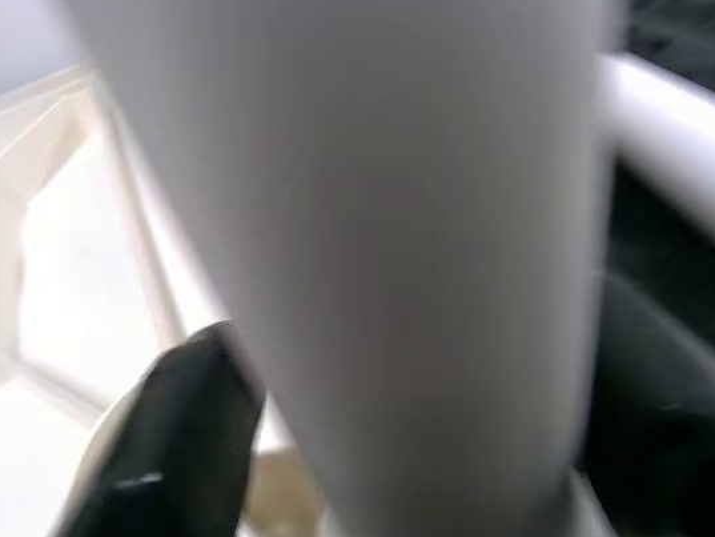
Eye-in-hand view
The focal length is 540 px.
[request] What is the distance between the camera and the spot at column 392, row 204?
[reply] 5.6 cm
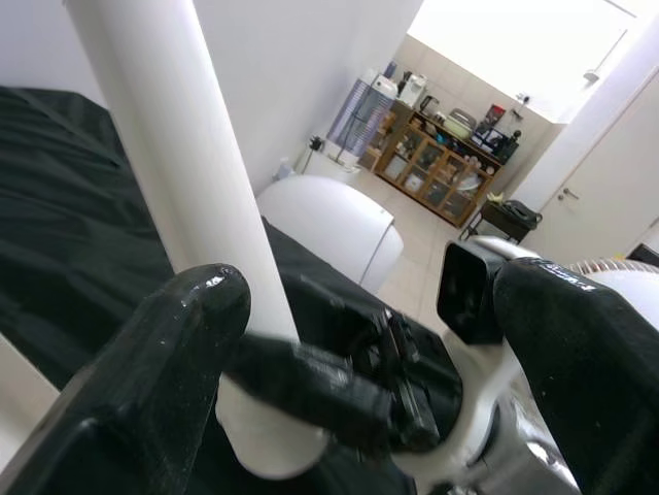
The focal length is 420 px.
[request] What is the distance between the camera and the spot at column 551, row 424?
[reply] 8.0 cm
